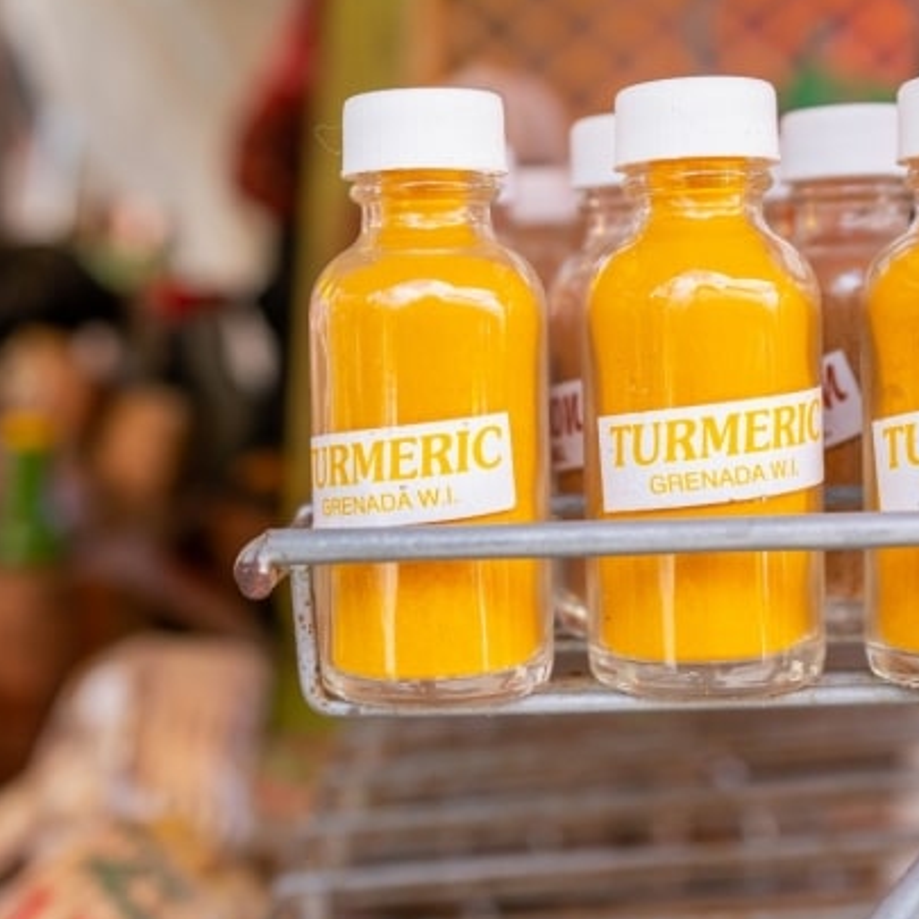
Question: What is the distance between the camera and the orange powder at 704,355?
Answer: Around 27.6 centimeters.

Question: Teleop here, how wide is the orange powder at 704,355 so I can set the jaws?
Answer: Around 3.0 centimeters.

